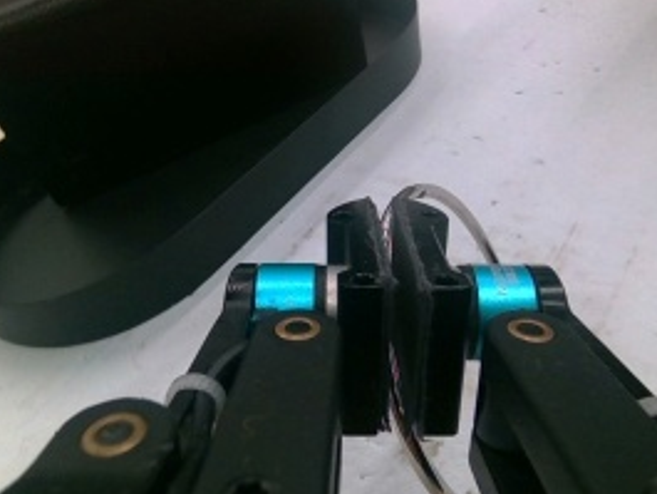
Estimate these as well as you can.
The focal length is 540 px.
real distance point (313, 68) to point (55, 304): 18.2 centimeters
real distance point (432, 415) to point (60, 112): 23.7 centimeters
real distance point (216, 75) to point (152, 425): 24.7 centimeters
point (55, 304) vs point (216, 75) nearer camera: point (55, 304)
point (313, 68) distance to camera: 30.0 centimeters
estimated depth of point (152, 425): 5.8 centimeters
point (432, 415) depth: 8.7 centimeters
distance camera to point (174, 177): 28.6 centimeters
